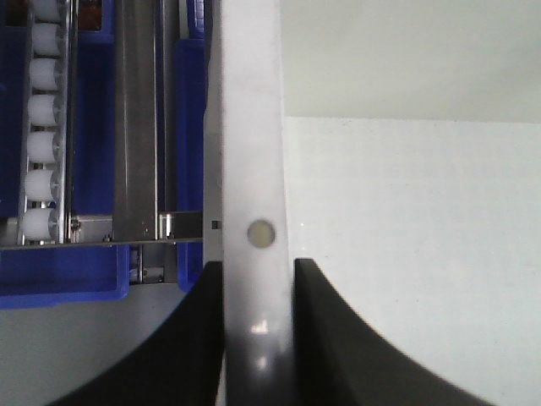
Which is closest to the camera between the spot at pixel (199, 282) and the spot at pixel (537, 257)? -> The spot at pixel (199, 282)
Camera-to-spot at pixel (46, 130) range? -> Roughly 15.4 inches
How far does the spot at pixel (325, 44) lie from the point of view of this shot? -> Roughly 8.6 inches
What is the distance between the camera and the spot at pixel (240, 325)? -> Roughly 3.4 inches
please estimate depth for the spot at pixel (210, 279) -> Roughly 4.0 inches
